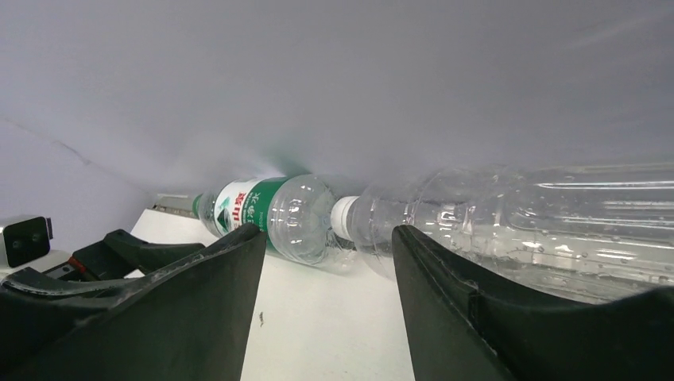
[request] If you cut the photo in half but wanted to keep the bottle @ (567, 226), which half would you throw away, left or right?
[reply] left
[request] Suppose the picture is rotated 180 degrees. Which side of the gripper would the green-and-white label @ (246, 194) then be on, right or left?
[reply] right
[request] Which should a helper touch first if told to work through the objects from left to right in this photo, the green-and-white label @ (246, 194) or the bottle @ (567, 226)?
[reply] the green-and-white label
